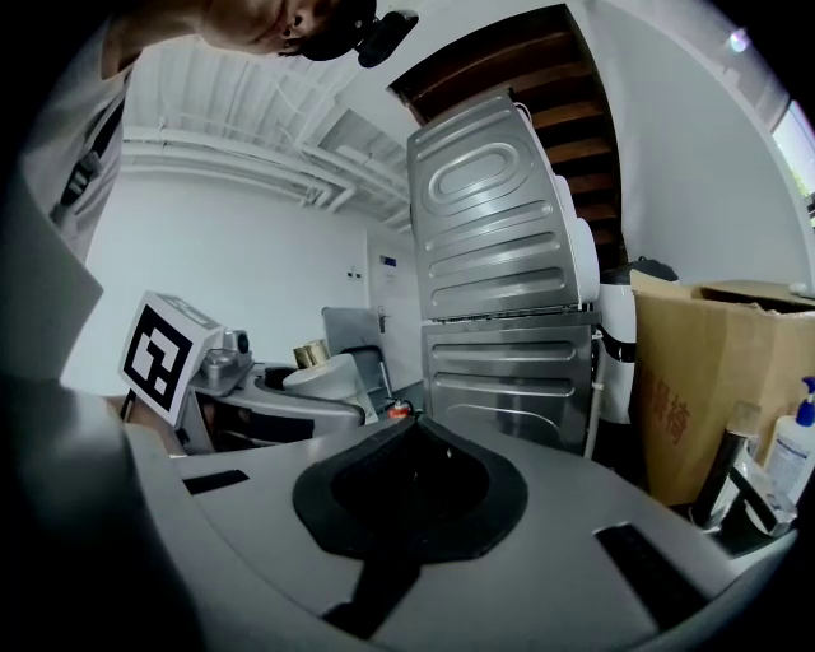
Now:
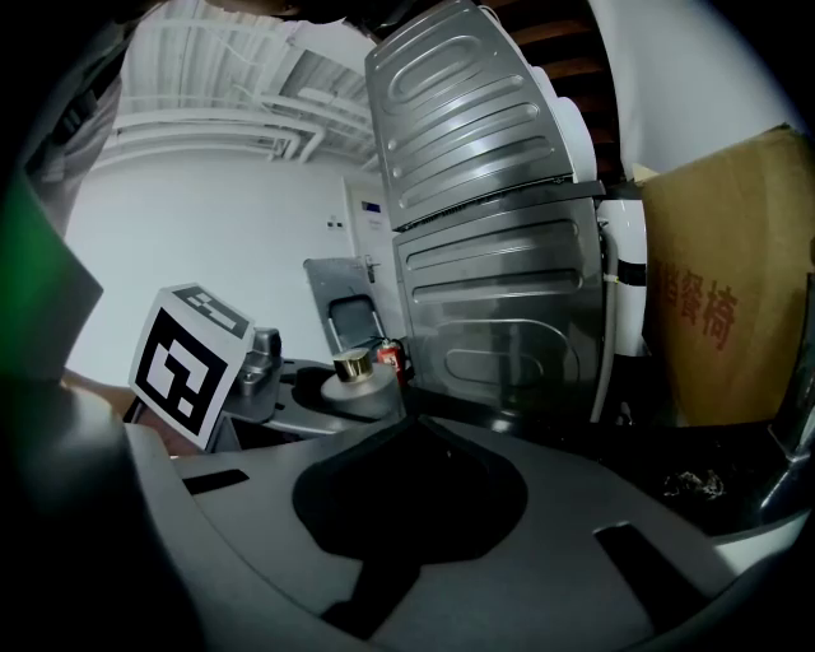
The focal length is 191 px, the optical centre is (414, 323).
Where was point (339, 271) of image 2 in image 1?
[353, 321]
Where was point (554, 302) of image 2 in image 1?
[551, 402]
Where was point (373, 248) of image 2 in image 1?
[386, 300]
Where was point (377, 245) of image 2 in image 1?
[390, 297]
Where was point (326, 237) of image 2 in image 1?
[344, 286]
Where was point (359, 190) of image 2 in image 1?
[379, 244]
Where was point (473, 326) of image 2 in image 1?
[482, 411]
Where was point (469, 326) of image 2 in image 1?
[479, 411]
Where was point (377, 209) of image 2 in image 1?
[393, 263]
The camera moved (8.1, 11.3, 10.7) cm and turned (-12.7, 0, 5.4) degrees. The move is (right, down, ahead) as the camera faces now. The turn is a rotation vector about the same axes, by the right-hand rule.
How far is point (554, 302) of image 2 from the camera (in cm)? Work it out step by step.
In image 1: (551, 402)
Lens distortion: too large to triangulate
Depth ≈ 32.5 cm
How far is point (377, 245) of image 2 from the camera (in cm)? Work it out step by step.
In image 1: (390, 297)
Lens distortion: small
With the camera's turn undone = (390, 297) rotated by (12.7, 0, -5.4) degrees = (384, 254)
Parallax in y = 254 - 245 = 9 px, too small to triangulate
Depth ≈ 222.7 cm
